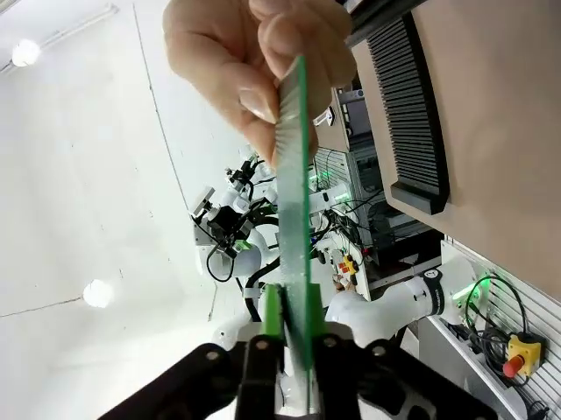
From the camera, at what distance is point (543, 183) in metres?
0.30

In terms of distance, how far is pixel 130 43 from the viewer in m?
4.19

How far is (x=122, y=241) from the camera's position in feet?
16.09

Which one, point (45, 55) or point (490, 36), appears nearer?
point (490, 36)

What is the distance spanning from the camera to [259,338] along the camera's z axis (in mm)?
105

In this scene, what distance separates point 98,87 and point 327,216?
14.139 ft

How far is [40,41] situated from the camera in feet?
11.76

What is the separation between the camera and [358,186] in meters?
1.75

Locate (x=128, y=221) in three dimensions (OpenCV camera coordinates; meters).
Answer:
(-2.591, 0.097, 4.888)

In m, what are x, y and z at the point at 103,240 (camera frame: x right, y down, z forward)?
(-3.038, 0.412, 4.776)

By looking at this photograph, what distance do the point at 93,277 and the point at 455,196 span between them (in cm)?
573.6

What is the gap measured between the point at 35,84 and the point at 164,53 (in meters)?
2.36

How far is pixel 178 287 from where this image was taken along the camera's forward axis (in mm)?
5400

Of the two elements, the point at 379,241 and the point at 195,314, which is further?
the point at 195,314

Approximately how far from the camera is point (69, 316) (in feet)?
15.61

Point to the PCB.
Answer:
(294, 193)

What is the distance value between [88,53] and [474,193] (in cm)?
568.4
